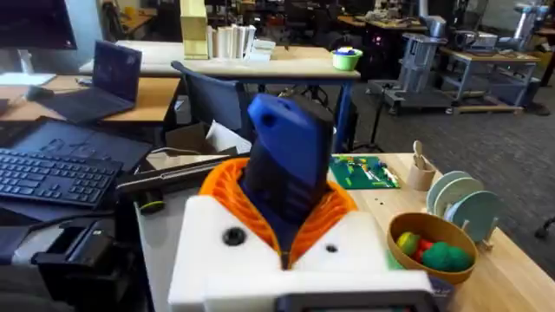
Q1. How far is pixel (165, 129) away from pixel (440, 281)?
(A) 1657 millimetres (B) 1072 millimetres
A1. (B) 1072 millimetres

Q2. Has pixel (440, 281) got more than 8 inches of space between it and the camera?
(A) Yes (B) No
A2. (A) Yes

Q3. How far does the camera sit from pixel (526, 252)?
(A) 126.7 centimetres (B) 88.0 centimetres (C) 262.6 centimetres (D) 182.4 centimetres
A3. (D) 182.4 centimetres

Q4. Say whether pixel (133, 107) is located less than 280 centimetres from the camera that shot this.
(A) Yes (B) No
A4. (A) Yes

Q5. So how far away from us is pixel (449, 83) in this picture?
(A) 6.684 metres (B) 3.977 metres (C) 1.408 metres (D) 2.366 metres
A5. (B) 3.977 metres

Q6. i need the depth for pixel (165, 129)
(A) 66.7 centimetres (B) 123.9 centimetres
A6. (B) 123.9 centimetres

